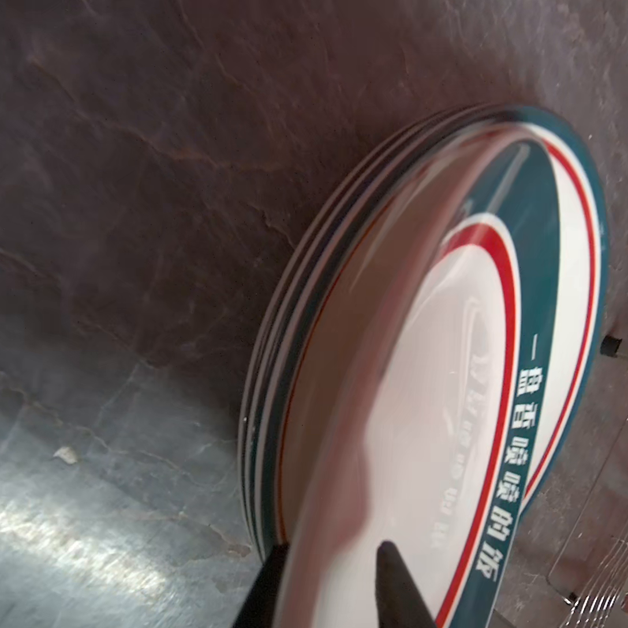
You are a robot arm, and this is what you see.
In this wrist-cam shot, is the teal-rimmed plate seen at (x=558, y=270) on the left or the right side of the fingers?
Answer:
right
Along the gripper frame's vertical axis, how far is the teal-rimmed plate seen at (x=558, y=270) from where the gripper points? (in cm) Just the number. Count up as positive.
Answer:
3.8
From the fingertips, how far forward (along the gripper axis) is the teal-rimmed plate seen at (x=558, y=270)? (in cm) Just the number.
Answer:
10.4
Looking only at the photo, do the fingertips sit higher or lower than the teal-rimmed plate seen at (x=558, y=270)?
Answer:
lower
